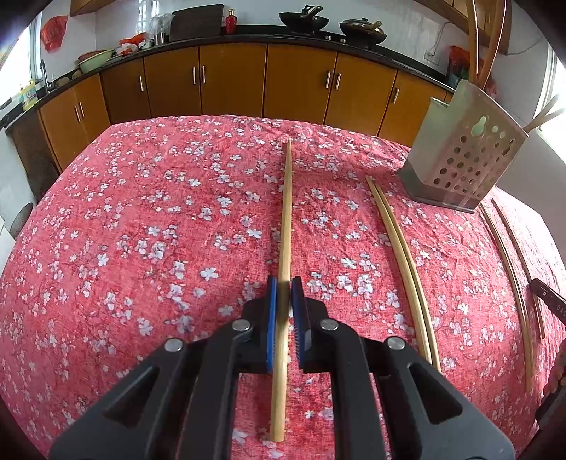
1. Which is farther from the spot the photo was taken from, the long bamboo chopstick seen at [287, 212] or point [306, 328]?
the long bamboo chopstick seen at [287, 212]
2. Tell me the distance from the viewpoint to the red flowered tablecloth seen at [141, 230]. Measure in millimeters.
143 mm
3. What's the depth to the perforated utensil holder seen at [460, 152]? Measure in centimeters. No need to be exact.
15 cm
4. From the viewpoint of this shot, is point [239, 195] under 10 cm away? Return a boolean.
false
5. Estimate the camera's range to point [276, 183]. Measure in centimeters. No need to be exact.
19 cm
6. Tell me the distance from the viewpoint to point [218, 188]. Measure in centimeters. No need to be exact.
18 cm
